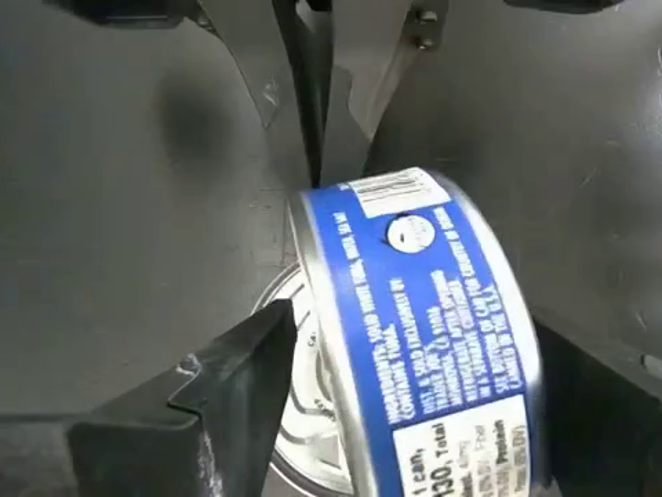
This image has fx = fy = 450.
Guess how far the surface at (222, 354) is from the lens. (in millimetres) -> 77 millimetres
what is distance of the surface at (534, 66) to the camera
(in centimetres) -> 20.9 centimetres
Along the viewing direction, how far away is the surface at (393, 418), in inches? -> 3.0 inches
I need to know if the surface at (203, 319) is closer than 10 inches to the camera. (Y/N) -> Y
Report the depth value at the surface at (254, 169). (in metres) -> 0.201 metres
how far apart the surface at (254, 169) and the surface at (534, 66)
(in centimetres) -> 14.2 centimetres
